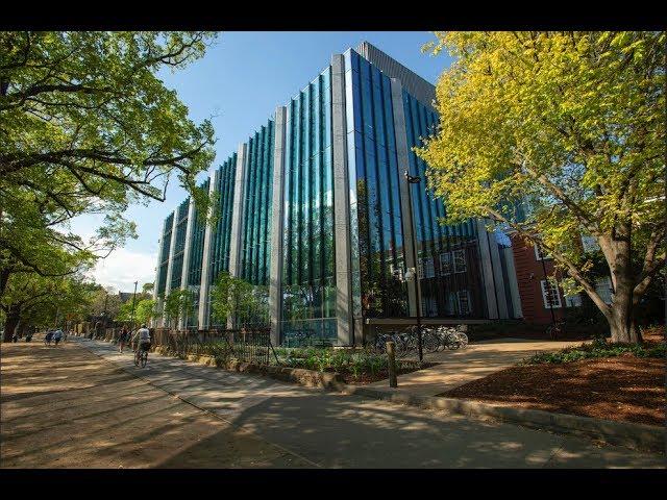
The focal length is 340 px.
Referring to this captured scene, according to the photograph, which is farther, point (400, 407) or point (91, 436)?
point (400, 407)

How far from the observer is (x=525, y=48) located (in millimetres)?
10781

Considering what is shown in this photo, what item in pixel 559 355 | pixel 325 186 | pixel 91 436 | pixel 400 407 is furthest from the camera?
pixel 325 186

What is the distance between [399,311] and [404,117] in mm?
15950

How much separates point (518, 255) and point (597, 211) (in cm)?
2518

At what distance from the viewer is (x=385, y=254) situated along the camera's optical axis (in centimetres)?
2214

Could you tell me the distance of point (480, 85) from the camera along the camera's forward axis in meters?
11.7

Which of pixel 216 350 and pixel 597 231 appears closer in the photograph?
pixel 597 231

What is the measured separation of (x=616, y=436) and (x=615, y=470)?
1.15 metres

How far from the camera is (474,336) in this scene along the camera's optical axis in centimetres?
2514

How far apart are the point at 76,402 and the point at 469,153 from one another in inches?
539

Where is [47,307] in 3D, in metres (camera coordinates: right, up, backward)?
(-42.13, -8.52, -50.72)

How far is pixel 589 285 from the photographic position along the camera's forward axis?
1180 centimetres

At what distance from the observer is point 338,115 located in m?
23.5

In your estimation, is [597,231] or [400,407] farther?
[597,231]

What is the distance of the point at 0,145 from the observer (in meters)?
9.82

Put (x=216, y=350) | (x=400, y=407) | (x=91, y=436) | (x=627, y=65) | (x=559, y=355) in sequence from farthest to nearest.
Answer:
(x=216, y=350), (x=559, y=355), (x=627, y=65), (x=400, y=407), (x=91, y=436)

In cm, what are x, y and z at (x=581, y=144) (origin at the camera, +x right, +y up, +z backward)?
(715, 305, -995)

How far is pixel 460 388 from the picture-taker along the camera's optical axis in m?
8.00

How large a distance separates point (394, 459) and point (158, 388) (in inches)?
334

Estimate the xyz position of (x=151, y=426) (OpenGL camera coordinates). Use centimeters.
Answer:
(-309, -300, -584)

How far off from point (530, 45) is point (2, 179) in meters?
15.7

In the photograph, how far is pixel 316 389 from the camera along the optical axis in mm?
9328
